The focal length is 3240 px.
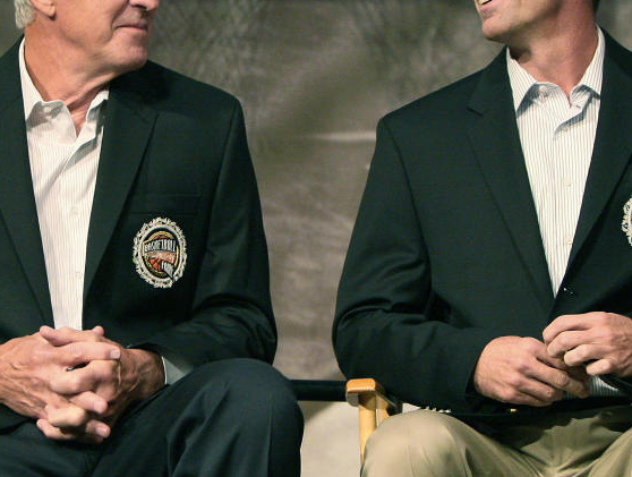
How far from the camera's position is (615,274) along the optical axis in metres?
6.12

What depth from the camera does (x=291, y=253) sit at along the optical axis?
846 cm

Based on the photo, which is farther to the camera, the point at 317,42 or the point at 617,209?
the point at 317,42

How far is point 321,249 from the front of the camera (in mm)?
8470

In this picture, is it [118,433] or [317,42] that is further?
[317,42]

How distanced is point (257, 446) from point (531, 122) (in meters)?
1.46

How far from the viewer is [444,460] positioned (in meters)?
5.44

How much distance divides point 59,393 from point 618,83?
58.4 inches

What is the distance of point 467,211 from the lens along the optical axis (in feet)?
20.6

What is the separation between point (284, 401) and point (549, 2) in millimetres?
1561

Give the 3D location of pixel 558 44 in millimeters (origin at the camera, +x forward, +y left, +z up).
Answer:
(6626, -498, 397)

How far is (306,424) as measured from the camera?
8.46 metres

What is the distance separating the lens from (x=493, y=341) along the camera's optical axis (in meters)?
5.85

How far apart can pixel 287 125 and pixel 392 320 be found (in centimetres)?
242

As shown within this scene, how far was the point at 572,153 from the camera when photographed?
6.40 metres

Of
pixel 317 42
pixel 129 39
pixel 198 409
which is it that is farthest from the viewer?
pixel 317 42

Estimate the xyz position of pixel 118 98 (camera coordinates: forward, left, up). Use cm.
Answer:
(643, 39, 28)

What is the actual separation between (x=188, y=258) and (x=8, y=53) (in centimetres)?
67

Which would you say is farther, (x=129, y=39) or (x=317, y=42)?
(x=317, y=42)

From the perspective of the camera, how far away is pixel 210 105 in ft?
21.5

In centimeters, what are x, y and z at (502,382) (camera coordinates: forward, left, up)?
(573, -33, -25)

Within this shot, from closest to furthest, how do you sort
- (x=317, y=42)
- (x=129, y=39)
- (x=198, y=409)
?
(x=198, y=409) < (x=129, y=39) < (x=317, y=42)

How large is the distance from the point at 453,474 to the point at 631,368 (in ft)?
1.48
